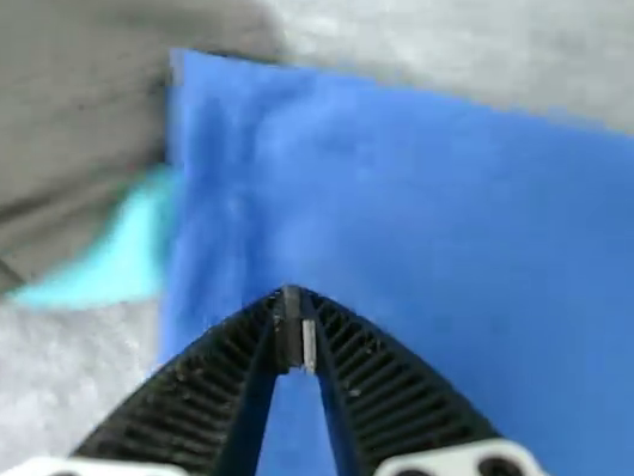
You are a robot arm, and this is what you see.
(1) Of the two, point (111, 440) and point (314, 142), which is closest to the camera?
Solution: Between point (111, 440) and point (314, 142), the lens is nearest to point (111, 440).
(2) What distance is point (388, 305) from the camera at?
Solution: Point (388, 305) is at a depth of 13.1cm.
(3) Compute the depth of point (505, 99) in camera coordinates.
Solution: From the viewpoint of this photo, point (505, 99) is 12.4cm away.
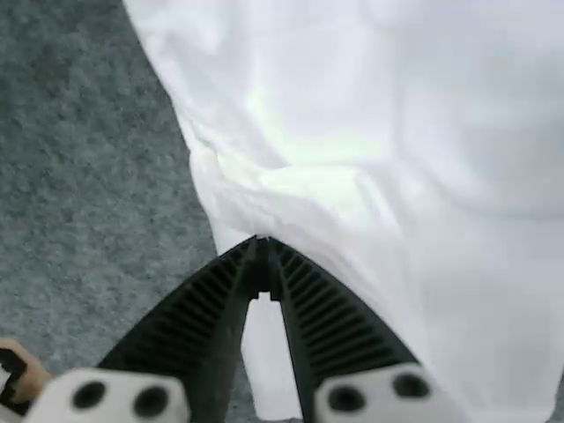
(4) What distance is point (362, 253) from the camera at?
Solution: Point (362, 253) is at a depth of 15.7cm.
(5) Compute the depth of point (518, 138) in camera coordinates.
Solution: From the viewpoint of this photo, point (518, 138) is 13.7cm away.
